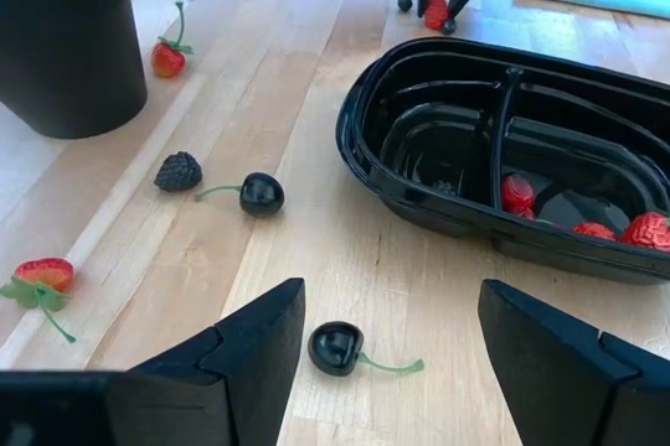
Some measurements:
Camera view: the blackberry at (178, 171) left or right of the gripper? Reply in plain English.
Left!
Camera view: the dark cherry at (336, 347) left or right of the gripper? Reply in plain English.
Left!
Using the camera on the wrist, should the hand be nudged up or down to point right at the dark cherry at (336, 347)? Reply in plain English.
Should be down.
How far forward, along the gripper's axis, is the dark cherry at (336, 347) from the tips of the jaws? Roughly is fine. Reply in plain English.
5 centimeters along the approach axis.
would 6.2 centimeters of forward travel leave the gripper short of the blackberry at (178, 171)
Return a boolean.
true
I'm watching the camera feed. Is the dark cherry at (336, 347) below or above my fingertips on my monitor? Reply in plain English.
The dark cherry at (336, 347) appears below the fingertips in the frame.
